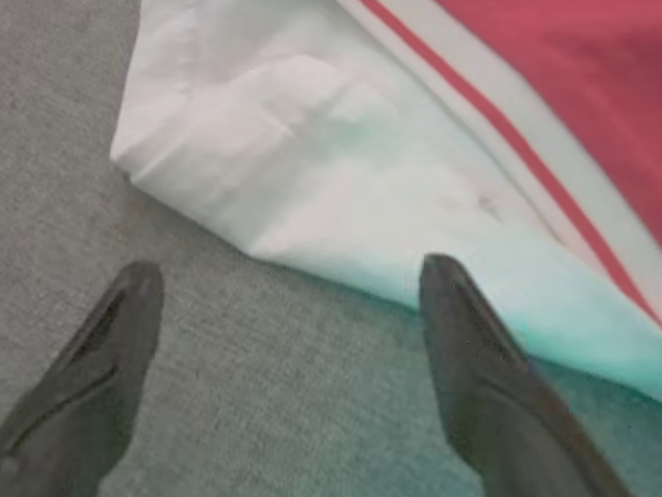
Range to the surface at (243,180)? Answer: 14.7 cm
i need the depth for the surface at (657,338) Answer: 12.4 cm
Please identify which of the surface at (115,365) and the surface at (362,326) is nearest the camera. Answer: The surface at (115,365)
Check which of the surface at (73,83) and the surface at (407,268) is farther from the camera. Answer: The surface at (73,83)
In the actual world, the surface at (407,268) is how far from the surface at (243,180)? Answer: 4.3 cm
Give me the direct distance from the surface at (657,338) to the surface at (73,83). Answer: 14.9 cm
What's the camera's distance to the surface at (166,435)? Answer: 12.9 cm
